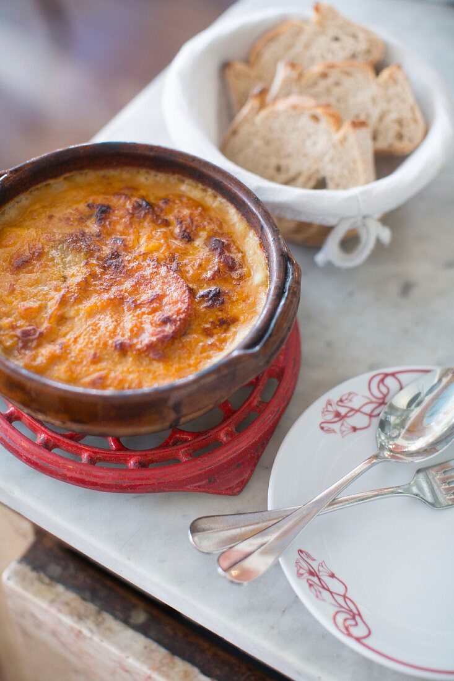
* **the sliced bread at (x=359, y=99) tip-to-tip length (cm):** 12
* **est. distance the toasted bread slice at (x=302, y=49) to the sliced bread at (x=359, y=99) (cm):** 7
* **range to the toasted bread slice at (x=302, y=49) (cm):** 72
